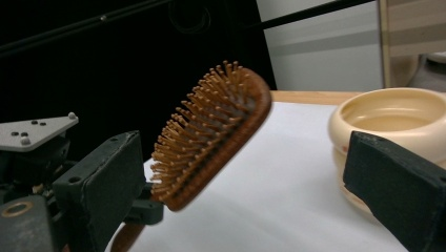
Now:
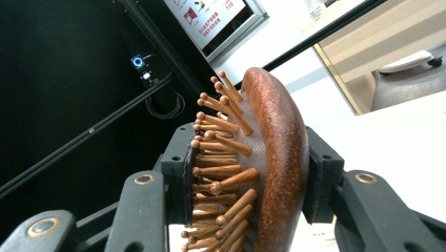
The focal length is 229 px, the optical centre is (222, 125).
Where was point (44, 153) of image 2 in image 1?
[47, 26]
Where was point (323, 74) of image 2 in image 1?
[373, 39]
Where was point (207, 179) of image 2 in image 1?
moved
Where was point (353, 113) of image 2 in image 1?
hidden
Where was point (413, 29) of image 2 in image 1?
out of view
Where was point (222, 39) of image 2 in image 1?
out of view
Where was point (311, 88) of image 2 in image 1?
[352, 51]
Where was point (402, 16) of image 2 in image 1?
out of view
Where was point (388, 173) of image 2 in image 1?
out of view
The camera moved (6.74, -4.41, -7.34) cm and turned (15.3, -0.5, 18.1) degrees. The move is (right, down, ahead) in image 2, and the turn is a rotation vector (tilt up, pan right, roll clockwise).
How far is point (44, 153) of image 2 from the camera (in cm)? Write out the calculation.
In image 1: (47, 26)
Lens distortion: small
With the camera's turn undone = (47, 26) rotated by (-15.3, 0.5, -18.1) degrees = (46, 146)
Parallax in y = 146 - 153 = -7 px, too small to triangulate
Estimated depth: about 111.2 cm
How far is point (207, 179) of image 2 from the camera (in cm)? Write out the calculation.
In image 1: it moved, so can't triangulate
Estimated depth: about 9.3 cm
